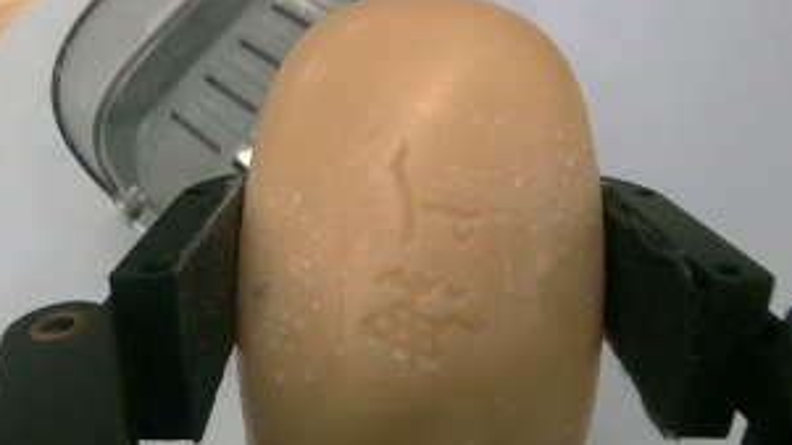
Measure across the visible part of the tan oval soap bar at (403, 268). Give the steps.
Physical size ≈ 5.4 cm
Edge pixels: (240, 268), (601, 268)
Apparent size = 601 - 240 = 361 px
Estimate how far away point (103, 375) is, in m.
0.063
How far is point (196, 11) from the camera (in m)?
0.173
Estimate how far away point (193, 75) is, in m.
0.178
